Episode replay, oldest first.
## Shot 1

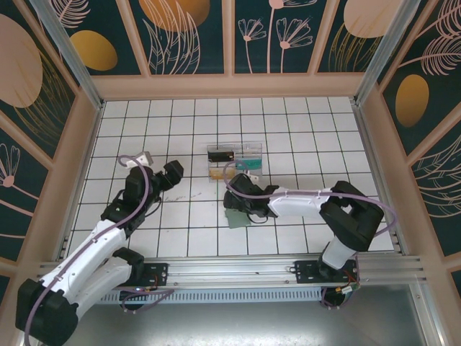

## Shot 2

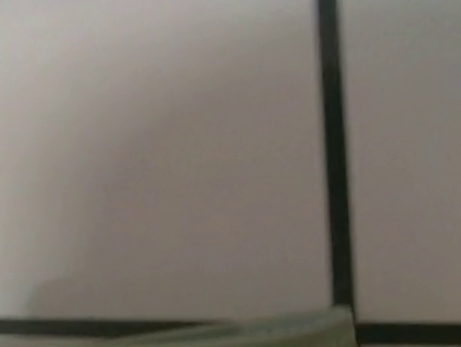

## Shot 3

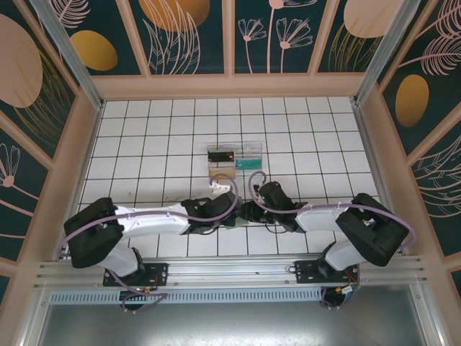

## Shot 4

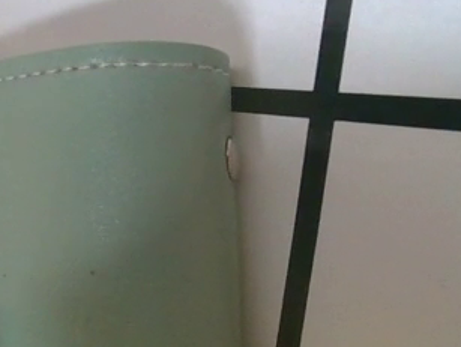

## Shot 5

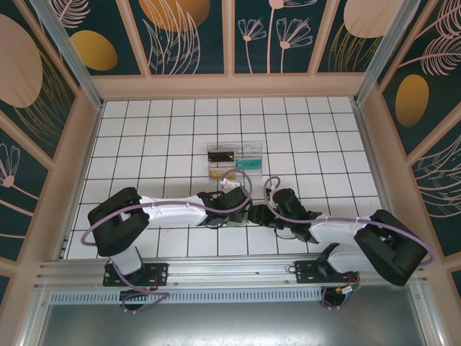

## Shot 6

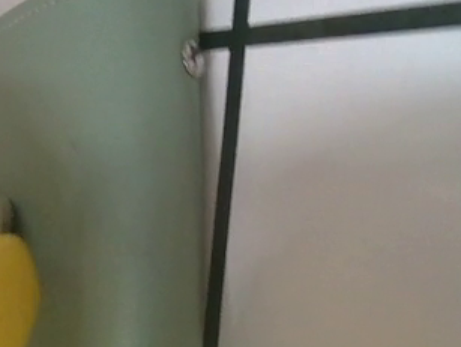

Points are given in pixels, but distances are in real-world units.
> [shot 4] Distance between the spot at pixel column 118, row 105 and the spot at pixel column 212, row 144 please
1.5cm.
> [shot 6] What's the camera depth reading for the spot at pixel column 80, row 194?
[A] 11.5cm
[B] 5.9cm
A
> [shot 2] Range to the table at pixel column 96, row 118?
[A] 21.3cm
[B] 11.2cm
B
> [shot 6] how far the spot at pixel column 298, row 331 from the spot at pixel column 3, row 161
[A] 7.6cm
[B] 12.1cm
A
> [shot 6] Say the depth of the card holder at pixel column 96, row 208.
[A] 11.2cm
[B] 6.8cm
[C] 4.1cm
A
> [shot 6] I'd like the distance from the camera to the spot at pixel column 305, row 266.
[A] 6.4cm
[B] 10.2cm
B
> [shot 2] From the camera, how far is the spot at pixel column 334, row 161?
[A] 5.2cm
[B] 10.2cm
B
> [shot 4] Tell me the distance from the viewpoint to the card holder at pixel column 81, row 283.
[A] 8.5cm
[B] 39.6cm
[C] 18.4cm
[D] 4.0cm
A
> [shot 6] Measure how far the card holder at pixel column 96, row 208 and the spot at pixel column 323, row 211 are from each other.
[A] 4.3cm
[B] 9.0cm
A
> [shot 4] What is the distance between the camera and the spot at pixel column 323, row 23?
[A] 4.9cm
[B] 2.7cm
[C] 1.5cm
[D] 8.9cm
D
